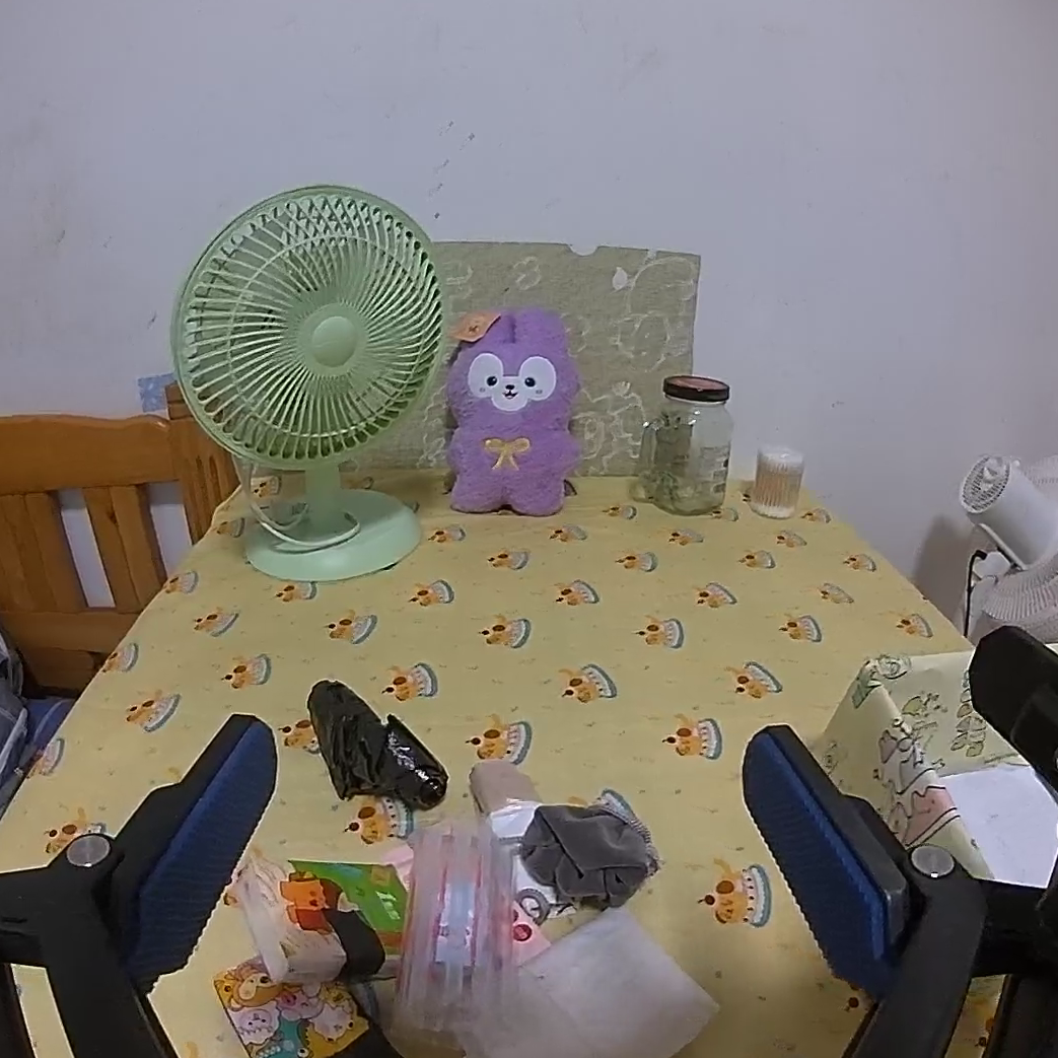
Input: Sweeping a sheet leftward across the whole view, which ends up covered first: the green desk fan or the purple plush rabbit?
Output: the purple plush rabbit
Input: Someone told to hand over the right one of the purple plush rabbit and the green desk fan, as seen in this photo, gives the purple plush rabbit. Was that wrong?
Output: no
Input: With the grey cloth at (591, 854) in the right hand and the purple plush rabbit in the left, each pinched across its width, which hand has the smaller gap between its fingers, right arm or left arm?
Output: right arm
